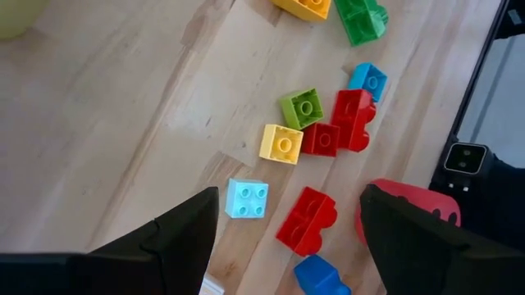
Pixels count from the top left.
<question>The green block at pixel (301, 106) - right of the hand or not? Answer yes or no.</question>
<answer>yes</answer>
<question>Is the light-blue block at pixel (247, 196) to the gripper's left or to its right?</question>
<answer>Horizontally, the light-blue block at pixel (247, 196) is offset from the gripper to the left.</answer>
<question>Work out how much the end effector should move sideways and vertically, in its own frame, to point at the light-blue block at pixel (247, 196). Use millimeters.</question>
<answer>The sideways and vertical offset from the gripper's axis to the light-blue block at pixel (247, 196) is 26mm left and 62mm down.</answer>
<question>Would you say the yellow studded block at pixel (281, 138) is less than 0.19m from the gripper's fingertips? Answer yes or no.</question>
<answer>yes</answer>
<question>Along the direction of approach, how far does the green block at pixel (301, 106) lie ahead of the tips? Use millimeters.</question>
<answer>The along-axis distance from the fingertips to the green block at pixel (301, 106) works out to 149mm.</answer>
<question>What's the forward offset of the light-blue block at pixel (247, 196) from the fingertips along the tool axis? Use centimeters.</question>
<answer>Counting only the direction the gripper points, the light-blue block at pixel (247, 196) is ahead of the jaw tips by 10.8cm.</answer>
